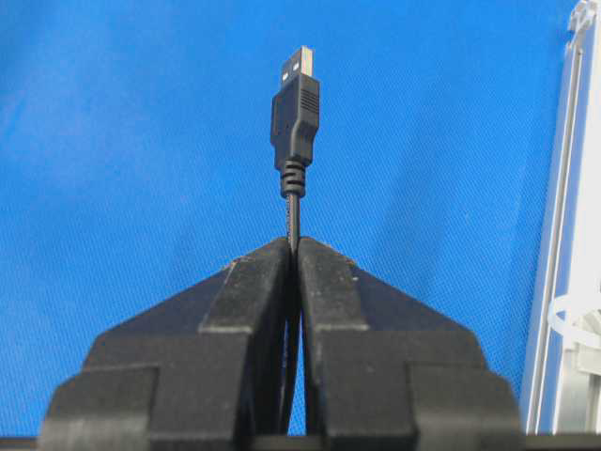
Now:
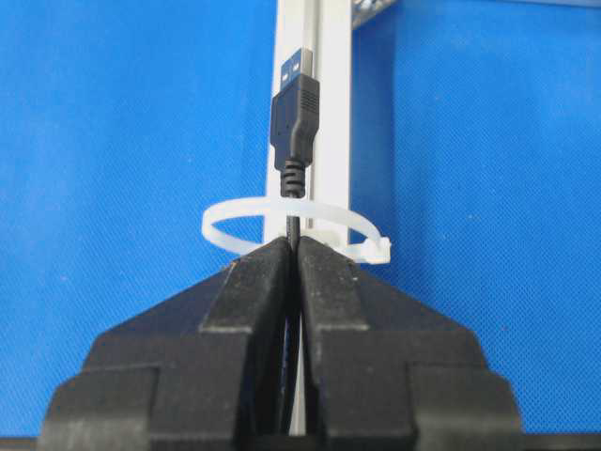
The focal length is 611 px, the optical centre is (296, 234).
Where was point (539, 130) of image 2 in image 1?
out of view
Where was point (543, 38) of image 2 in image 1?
out of view
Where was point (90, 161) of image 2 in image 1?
[378, 168]
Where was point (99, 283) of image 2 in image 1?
hidden
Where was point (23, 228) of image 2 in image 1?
[309, 221]
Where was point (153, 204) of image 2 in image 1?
[438, 225]
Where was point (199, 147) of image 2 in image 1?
[487, 177]
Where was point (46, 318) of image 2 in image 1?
hidden
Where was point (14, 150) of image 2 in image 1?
hidden
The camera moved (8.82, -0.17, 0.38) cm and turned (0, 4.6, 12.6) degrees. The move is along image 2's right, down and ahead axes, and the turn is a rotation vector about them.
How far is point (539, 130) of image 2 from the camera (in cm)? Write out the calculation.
Match in image 1: out of view, so can't triangulate
Depth ≈ 24.7 cm
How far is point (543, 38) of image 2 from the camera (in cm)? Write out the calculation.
Match in image 1: out of view, so can't triangulate
Depth ≈ 26.5 cm
